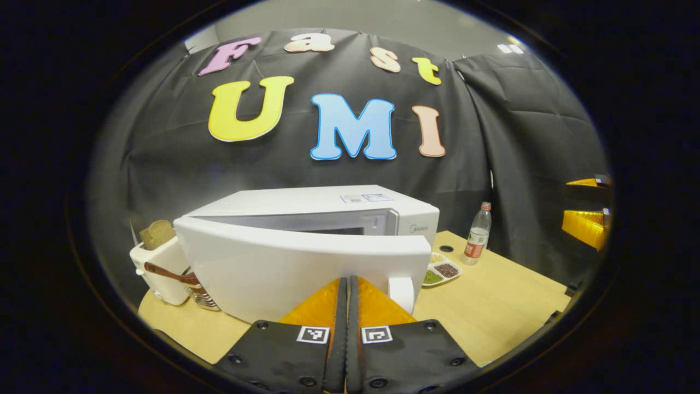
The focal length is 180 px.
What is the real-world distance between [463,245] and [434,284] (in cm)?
32.8

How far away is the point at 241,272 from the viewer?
0.449 ft

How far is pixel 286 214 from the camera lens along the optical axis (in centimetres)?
22.8

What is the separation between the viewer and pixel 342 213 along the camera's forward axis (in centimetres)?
24.8

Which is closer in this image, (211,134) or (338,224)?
(338,224)

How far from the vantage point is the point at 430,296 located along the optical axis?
356mm

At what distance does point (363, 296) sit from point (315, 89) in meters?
0.774

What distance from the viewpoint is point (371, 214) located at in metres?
0.261

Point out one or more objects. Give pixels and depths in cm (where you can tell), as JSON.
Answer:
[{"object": "wooden table", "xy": [492, 312]}, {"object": "white microwave", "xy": [328, 205], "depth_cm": 27.8}, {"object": "toaster", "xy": [172, 255]}, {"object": "small wire rack", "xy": [199, 295]}, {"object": "handle", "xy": [402, 293], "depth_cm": 12.0}]

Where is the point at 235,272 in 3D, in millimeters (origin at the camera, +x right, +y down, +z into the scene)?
(-117, 84, 137)

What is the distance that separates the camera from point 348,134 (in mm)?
640

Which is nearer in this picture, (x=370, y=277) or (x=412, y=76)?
(x=370, y=277)

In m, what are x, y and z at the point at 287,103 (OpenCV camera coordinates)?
(-0.246, -0.430, 0.554)

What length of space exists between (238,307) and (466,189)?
107.4 centimetres

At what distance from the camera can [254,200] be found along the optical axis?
1.020 feet

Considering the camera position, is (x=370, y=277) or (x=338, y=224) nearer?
(x=370, y=277)

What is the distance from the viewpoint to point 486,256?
49.4 centimetres

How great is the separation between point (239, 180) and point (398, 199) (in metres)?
0.541
